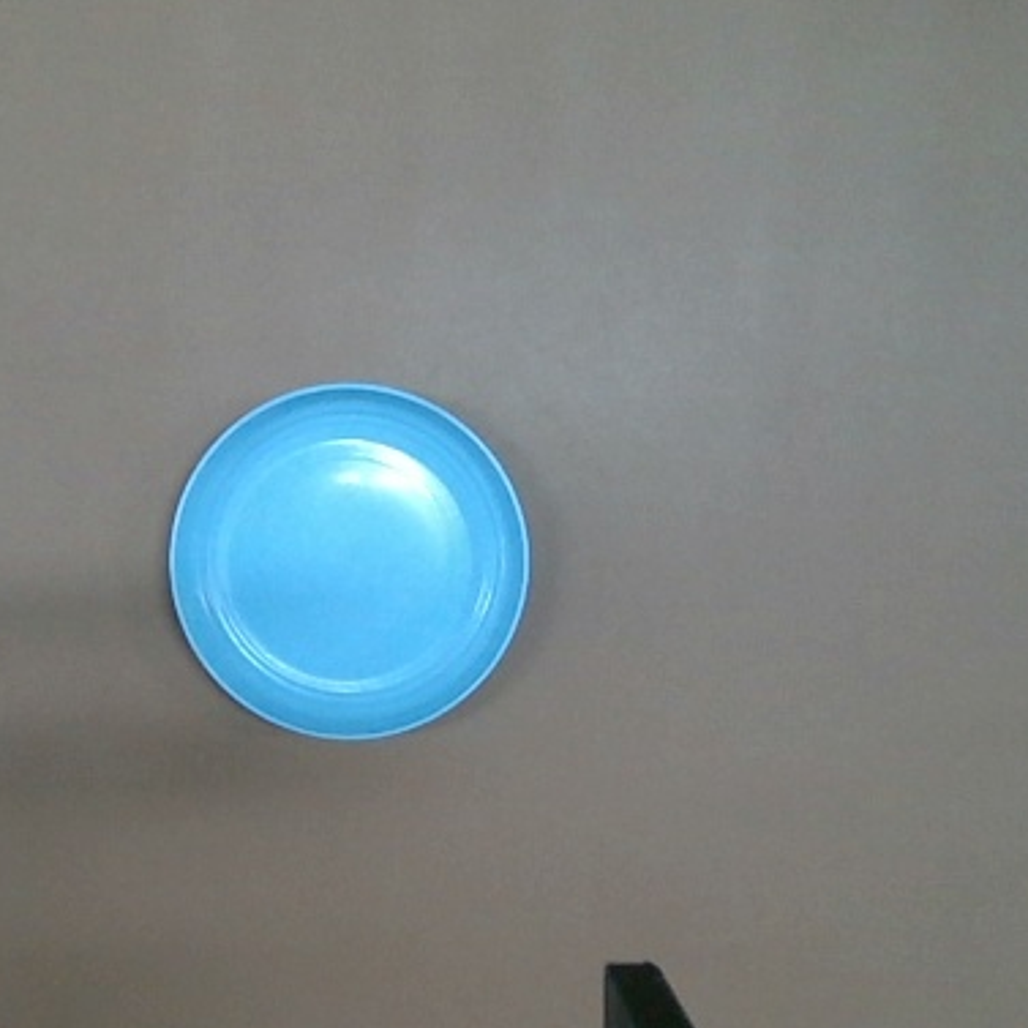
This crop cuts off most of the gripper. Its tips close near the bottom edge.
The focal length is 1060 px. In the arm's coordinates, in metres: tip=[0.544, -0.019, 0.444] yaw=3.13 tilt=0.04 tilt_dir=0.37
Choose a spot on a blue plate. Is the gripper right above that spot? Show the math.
Blue plate: pixel (350, 538)
Spot straight below the gripper: (365, 600)
Error right in the image: about -0.008 m
Error up in the image: about 0.035 m
Image right, in the arm's axes = (cos(yaw), sin(yaw)) = (cos(3.13), sin(3.13)) = (-1.000, 0.012)
Image up, in the arm's axes = (-sin(yaw), cos(yaw)) = (-0.012, -1.000)
Move = error right * image right + error up * image up = -0.008 * (-1.000, 0.012) + 0.035 * (-0.012, -1.000) = (0.008, -0.035) m
New position = tip + move = (0.544, -0.019) + (0.008, -0.035) = (0.552, -0.054) m
Length of the move = sqrt(0.008^2 + (-0.035)^2) = 0.036 m
Lined up (within 0.02 m)? 0.036 >= 0.02, so no
